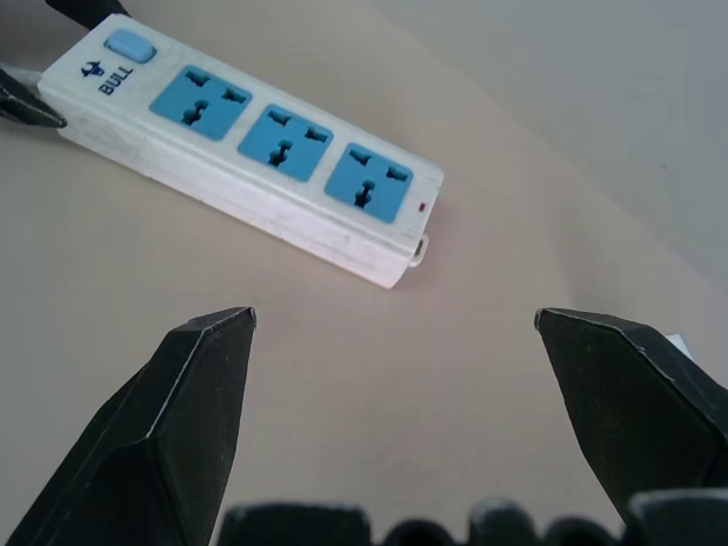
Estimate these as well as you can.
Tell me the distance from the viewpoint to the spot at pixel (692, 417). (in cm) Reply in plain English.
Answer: The spot at pixel (692, 417) sits about 6.1 cm away.
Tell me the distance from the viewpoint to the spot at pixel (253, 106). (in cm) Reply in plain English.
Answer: The spot at pixel (253, 106) sits about 21.6 cm away.
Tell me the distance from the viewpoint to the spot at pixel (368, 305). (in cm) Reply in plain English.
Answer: The spot at pixel (368, 305) sits about 22.9 cm away.
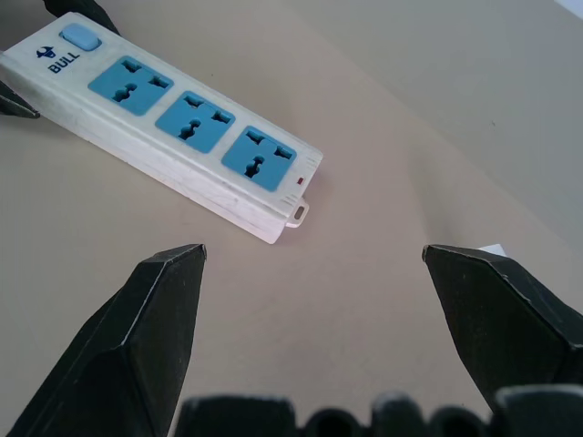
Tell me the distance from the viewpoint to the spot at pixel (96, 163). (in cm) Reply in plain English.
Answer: The spot at pixel (96, 163) sits about 21.8 cm away.
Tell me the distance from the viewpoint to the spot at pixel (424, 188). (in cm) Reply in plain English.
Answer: The spot at pixel (424, 188) sits about 29.7 cm away.
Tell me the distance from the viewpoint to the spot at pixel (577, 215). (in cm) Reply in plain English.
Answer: The spot at pixel (577, 215) sits about 34.8 cm away.
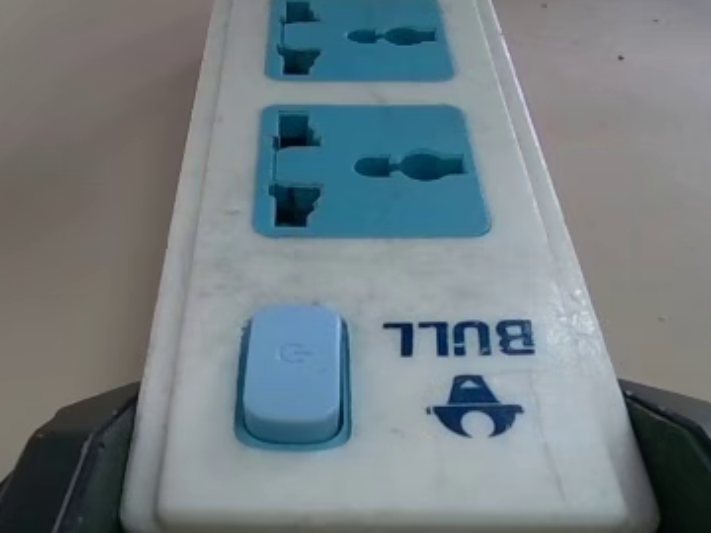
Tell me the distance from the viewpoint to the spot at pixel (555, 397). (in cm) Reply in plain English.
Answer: The spot at pixel (555, 397) sits about 8.7 cm away.
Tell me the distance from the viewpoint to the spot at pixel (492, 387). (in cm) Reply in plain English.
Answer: The spot at pixel (492, 387) sits about 8.7 cm away.
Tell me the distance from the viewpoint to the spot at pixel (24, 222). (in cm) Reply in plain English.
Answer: The spot at pixel (24, 222) sits about 15.3 cm away.
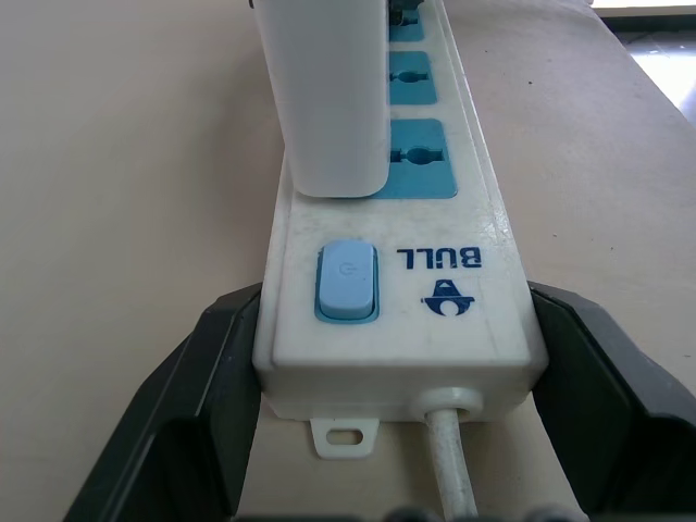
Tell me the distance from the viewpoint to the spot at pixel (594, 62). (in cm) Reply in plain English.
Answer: The spot at pixel (594, 62) sits about 20.0 cm away.
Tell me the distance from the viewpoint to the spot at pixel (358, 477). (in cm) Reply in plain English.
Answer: The spot at pixel (358, 477) sits about 9.6 cm away.
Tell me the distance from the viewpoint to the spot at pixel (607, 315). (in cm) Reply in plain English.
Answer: The spot at pixel (607, 315) sits about 7.6 cm away.
